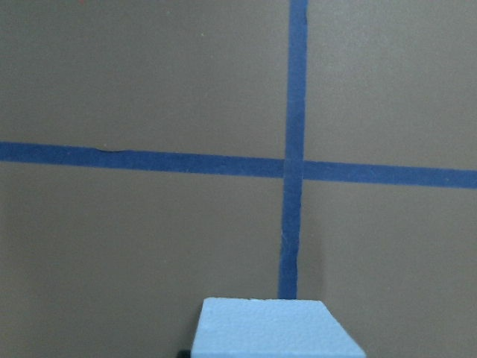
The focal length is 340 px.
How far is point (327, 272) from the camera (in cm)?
17.9
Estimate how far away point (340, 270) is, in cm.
18.0
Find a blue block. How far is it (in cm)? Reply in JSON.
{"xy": [237, 327], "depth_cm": 13.6}
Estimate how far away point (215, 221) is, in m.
0.18
